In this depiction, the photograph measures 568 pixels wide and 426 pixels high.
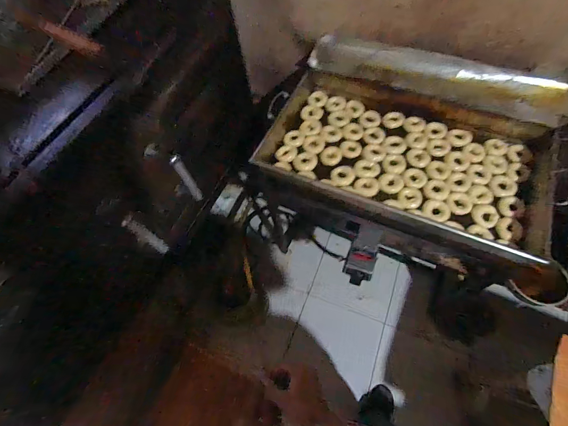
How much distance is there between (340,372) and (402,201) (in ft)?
3.049

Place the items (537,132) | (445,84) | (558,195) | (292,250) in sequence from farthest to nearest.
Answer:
(292,250)
(445,84)
(537,132)
(558,195)

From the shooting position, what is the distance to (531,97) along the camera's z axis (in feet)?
2.883

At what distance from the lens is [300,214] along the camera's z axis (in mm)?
1630

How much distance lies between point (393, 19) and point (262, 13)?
0.458 metres

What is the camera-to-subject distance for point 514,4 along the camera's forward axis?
82.4cm

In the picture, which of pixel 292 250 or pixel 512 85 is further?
pixel 292 250

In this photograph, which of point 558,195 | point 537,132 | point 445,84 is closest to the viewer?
point 558,195

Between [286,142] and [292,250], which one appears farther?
[292,250]

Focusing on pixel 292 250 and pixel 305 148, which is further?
pixel 292 250

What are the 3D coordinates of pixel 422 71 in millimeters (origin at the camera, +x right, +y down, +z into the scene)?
(500, -514, 1057)

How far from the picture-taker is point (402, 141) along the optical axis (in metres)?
1.024

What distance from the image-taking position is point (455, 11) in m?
0.916

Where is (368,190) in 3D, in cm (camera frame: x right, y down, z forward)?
(26.8, -7.3, 94.7)

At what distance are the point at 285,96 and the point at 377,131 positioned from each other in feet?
1.136

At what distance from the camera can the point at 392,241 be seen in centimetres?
110.1

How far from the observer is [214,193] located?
4.089ft

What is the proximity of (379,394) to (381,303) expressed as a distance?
0.390m

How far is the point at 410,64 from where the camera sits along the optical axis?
1.063 metres

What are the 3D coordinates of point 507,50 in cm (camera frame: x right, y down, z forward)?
(70.4, -51.1, 90.3)

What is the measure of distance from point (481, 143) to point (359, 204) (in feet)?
1.600

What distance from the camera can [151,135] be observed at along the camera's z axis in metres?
0.816

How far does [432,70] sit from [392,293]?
41.25 inches
